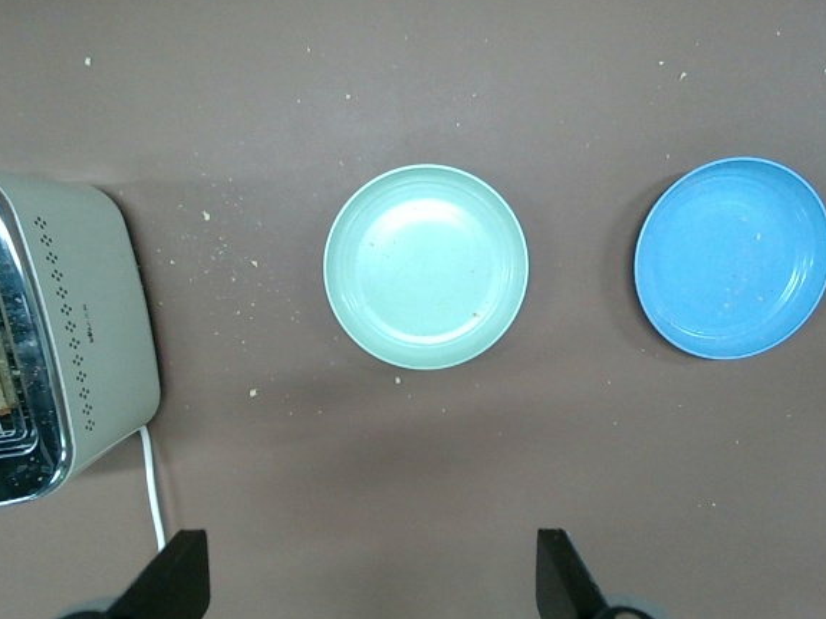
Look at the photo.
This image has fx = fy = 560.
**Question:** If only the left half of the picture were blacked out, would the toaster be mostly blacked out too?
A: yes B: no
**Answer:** A

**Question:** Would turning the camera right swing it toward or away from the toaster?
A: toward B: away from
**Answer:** B

